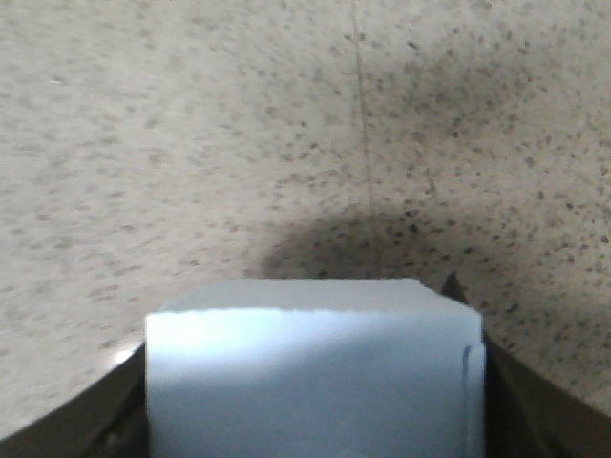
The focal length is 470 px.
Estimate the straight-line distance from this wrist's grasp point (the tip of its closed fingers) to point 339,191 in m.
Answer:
0.06

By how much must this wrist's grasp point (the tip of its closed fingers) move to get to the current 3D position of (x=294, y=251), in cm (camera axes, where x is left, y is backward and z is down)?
(0.6, -4.5, -2.0)

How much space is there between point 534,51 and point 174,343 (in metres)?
0.14

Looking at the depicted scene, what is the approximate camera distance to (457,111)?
0.16m

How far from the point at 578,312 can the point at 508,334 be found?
23mm

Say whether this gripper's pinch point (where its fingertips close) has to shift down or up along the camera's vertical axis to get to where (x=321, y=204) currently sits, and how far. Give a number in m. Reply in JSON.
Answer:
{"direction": "up", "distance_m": 0.036}

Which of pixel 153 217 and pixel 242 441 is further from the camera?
pixel 153 217

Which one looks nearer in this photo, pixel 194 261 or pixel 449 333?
pixel 449 333

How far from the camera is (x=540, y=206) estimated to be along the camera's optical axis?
0.15 meters

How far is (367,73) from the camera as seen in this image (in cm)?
16.2

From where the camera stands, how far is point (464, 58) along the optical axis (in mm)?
159

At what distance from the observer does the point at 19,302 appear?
0.17m

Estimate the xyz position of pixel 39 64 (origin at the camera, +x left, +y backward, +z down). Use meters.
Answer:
(0.095, -0.171, -0.055)

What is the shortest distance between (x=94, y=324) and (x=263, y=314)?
9.9 centimetres

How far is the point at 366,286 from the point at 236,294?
1.34 inches

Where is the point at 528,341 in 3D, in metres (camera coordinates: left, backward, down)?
(-0.073, -0.153, 0.040)

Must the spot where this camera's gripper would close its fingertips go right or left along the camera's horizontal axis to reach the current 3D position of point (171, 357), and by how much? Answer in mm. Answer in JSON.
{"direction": "left", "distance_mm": 28}

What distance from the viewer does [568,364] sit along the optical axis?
152mm

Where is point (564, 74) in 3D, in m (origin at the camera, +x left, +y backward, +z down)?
(-0.086, -0.156, -0.047)

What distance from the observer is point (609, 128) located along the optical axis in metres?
0.15

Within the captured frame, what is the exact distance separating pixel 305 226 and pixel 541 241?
0.08 metres

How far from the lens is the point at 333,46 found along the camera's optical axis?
0.534ft

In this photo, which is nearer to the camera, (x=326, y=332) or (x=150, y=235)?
(x=326, y=332)

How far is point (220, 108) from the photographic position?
16.5 cm

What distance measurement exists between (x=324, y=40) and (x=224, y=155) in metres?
0.05
